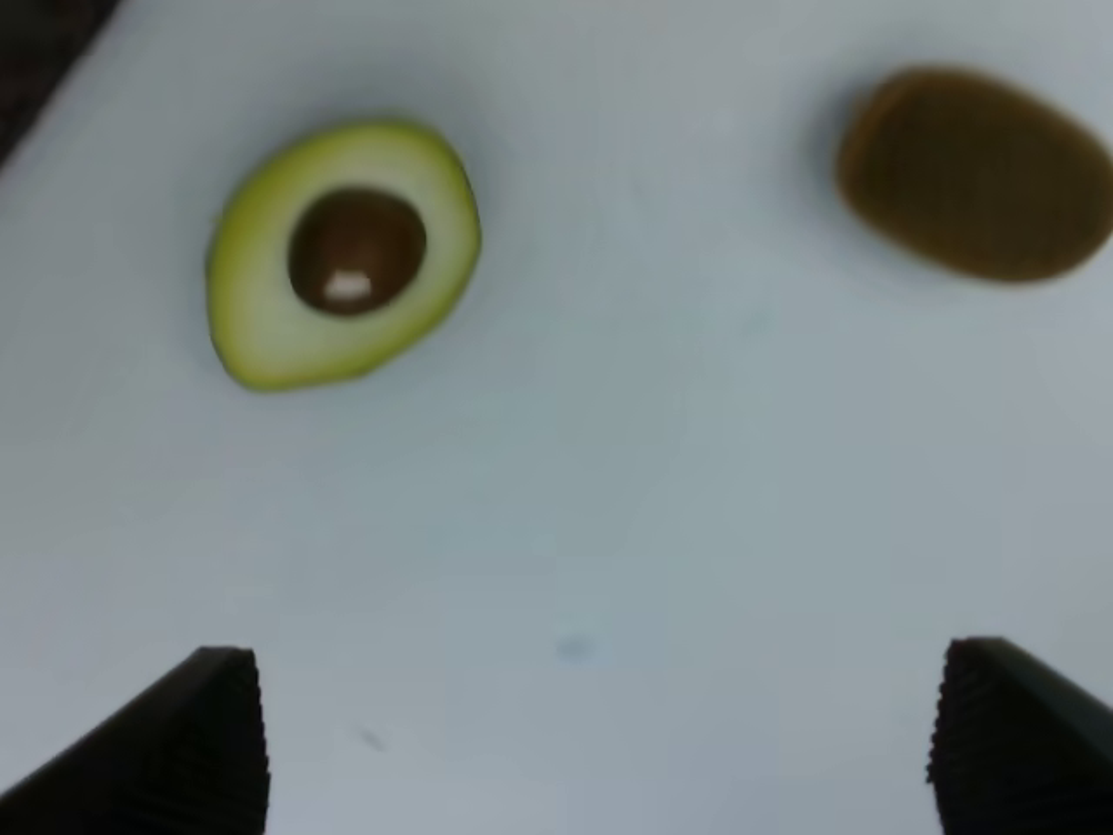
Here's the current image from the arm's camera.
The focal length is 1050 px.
What's the spatial distance between the halved avocado at [343, 253] and the brown kiwi at [974, 171], in centimetres?
Answer: As the crow flies, the halved avocado at [343, 253] to the brown kiwi at [974, 171] is 17.6 centimetres.
Set the gripper width for the halved avocado at [343, 253]: how wide is it, in centimetres?
Answer: The estimated width of the halved avocado at [343, 253] is 7.4 centimetres.
